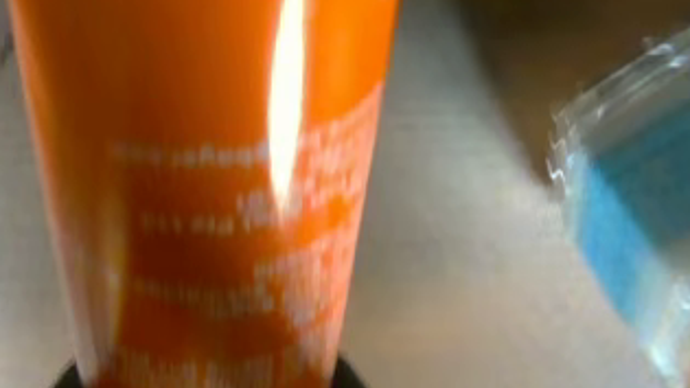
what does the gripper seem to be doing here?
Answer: picking up or holding a tube
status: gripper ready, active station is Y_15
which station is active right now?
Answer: the active station is Y_15.
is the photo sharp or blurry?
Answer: pretty blurry
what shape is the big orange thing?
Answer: it's a rounded tube shape that gets narrower toward the bottom of the photo.
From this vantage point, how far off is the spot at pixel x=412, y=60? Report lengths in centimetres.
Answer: In camera coordinates, the spot at pixel x=412, y=60 has a depth of 11.0 centimeters.
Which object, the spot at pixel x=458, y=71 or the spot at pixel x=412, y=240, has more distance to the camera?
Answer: Of the spot at pixel x=458, y=71 and the spot at pixel x=412, y=240, the one with the larger depth is the spot at pixel x=412, y=240.
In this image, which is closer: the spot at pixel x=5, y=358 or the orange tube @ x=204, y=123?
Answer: Of the orange tube @ x=204, y=123 and the spot at pixel x=5, y=358, the one nearer the lens is the orange tube @ x=204, y=123.
